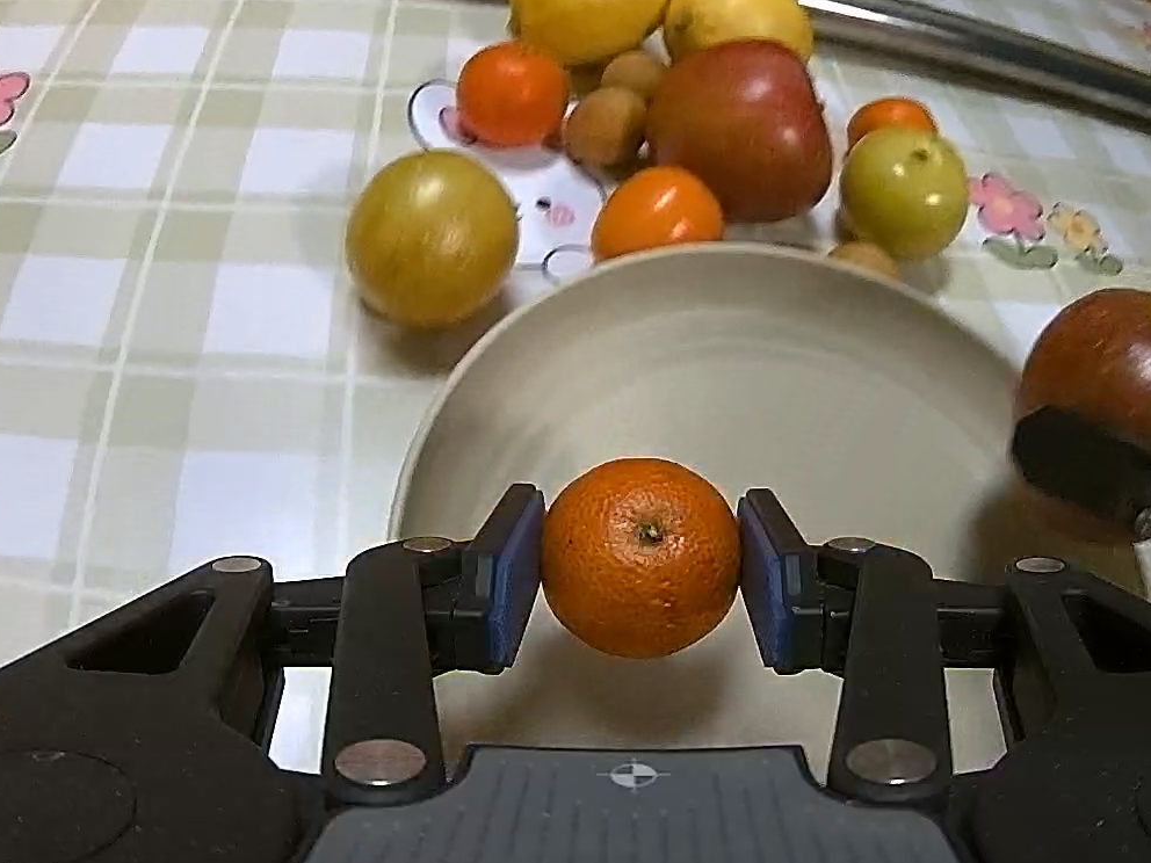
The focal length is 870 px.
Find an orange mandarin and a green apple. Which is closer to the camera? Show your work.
Orange mandarin: pixel (642, 556), depth ≈ 13.5 cm
Green apple: pixel (903, 193), depth ≈ 27.7 cm
Compare the depths: 13.5 < 27.7
Closer to the camera: orange mandarin
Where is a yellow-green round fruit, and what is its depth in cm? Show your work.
Position in the image: (433, 237)
Opposite edges: (382, 320), (479, 161)
Size in the image = √((479 − 382)² + (320 − 161)²) = 186 px
Actual size ≈ 4.8 cm
Distance from the camera = focal length × actual size ÷ size in the image = 870 × 4.8 ÷ 186 = 22.5 cm
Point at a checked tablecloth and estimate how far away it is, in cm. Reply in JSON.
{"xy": [15, 272], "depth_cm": 21.2}
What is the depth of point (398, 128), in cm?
28.8
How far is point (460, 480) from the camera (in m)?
0.192
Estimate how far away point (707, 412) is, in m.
0.236
